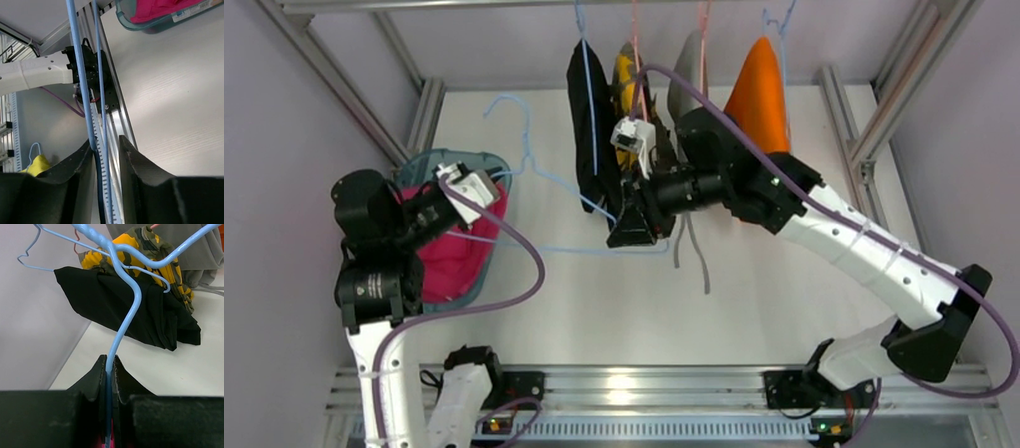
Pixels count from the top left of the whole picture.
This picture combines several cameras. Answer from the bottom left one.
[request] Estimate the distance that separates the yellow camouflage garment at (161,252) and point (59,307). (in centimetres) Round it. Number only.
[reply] 47
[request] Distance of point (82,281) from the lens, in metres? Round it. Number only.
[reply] 0.37
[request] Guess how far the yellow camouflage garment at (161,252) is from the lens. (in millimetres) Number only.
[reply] 295
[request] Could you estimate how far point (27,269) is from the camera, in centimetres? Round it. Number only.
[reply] 56
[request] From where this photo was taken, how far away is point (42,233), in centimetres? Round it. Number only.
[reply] 55
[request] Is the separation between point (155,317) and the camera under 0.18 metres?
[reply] nope
